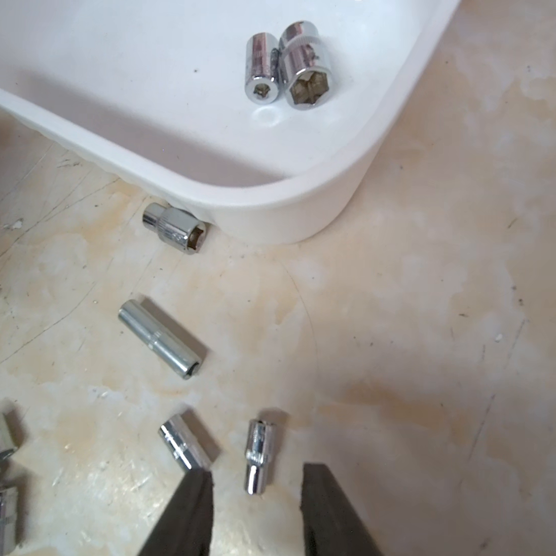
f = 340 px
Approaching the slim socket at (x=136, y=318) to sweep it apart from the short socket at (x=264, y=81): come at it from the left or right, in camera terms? right
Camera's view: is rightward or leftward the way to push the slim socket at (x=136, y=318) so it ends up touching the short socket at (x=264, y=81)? rightward
